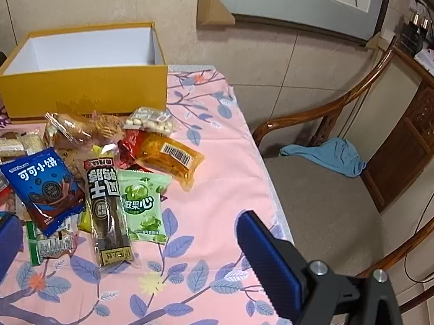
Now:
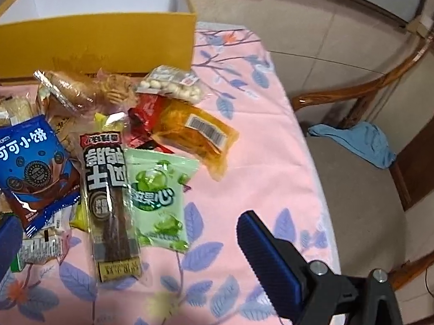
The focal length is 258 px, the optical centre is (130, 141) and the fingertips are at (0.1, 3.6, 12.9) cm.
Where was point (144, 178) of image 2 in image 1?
[131, 190]
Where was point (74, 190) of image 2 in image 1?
[79, 203]
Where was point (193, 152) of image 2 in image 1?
[168, 171]
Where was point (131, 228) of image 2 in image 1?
[123, 227]
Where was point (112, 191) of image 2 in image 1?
[109, 199]
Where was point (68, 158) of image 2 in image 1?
[73, 179]
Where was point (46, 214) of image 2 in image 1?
[59, 220]
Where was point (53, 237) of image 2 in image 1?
[65, 236]
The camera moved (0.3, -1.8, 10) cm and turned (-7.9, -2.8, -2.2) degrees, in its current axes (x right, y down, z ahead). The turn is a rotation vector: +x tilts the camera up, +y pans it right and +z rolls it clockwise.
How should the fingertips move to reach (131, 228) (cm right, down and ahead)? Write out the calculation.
In image 1: (123, 227)
Lens distortion: small
Without the rotation = (123, 227) rotated by (7.9, 2.8, 2.2) degrees = (133, 189)
Parallax in y = 189 − 228 = -39 px
Pixels from centre = 189 − 141 = 48 px
Depth = (focal length × move down − pixels from centre × move ahead) ÷ parallax = (258 × (-1.8) − 48 × 10) ÷ (-39) = (-464.4 − 480) ÷ (-39) = -944.4 ÷ (-39) = 24.2 cm
Right of the camera ≈ 0.0 cm
Down from the camera ≈ 8.6 cm
From the fingertips = (right, down, depth) − fingertips = (0.0, 8.6, 24.2) − (0.1, 3.6, 12.9) = (-0.1, 5.0, 11.3) cm
Between the fingers? no
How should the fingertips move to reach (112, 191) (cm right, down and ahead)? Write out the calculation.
In image 1: (109, 199)
Lens distortion: small
Without the rotation = (109, 199) rotated by (7.9, 2.8, 2.2) degrees = (120, 162)
Parallax in y = 162 − 191 = -29 px
Pixels from centre = 162 − 141 = 21 px
Depth = (focal length × move down − pixels from centre × move ahead) ÷ parallax = (258 × (-1.8) − 21 × 10) ÷ (-29) = (-464.4 − 210) ÷ (-29) = -674.4 ÷ (-29) = 23.3 cm
Right of the camera = (x − centre x) × depth ÷ focal length = (112 − 130) × 23.3 ÷ 258 = -1.6 cm
Down from the camera = (y − centre y) × depth ÷ focal length = (191 − 141) × 23.3 ÷ 258 = 4.5 cm
From the fingertips = (right, down, depth) − fingertips = (-1.6, 4.5, 23.3) − (0.1, 3.6, 12.9) = (-1.7, 0.9, 10.4) cm
Between the fingers? no
